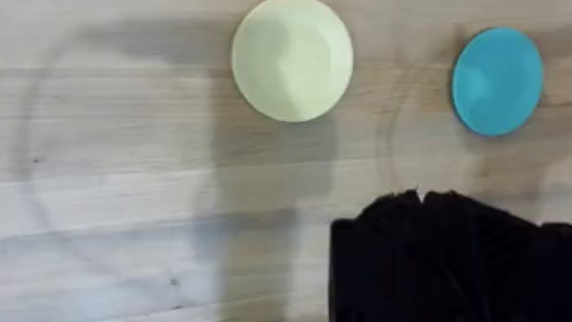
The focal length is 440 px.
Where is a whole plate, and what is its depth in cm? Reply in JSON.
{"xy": [497, 72], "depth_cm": 48.0}
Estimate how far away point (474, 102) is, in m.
0.478
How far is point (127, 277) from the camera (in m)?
0.412
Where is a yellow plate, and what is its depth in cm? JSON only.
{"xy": [293, 50], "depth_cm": 41.2}
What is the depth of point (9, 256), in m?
0.380
